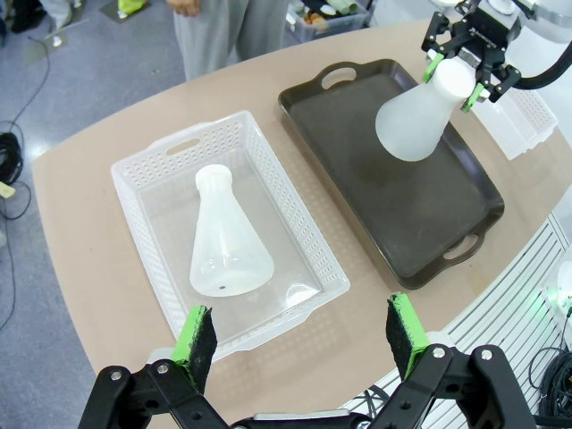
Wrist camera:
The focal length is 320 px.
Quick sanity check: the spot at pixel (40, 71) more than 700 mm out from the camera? Yes.
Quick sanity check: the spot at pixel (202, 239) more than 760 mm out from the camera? No.
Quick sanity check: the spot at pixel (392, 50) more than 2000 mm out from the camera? No.
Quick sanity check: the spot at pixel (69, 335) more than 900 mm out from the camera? Yes.
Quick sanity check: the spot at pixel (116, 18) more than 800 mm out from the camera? Yes.
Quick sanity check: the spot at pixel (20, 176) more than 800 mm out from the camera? Yes.
